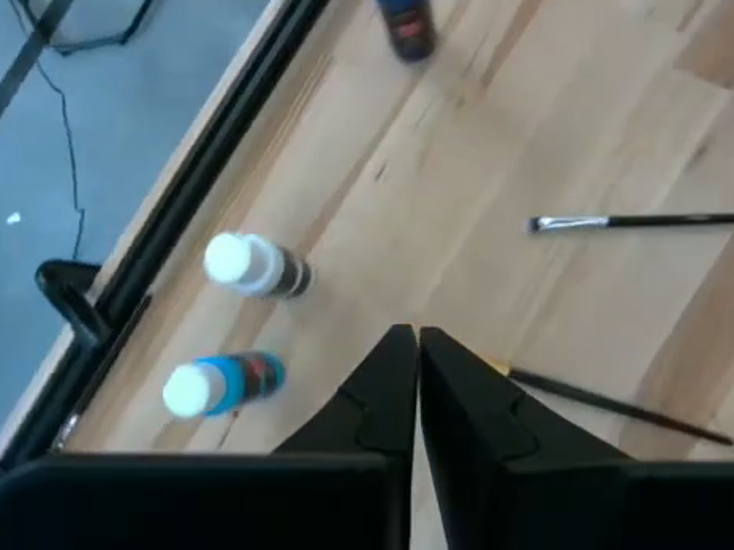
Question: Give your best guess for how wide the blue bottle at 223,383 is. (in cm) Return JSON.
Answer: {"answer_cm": 3.2}

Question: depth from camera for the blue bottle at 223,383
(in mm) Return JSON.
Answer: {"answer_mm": 280}

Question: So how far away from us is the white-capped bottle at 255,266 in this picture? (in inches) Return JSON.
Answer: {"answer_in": 10.9}

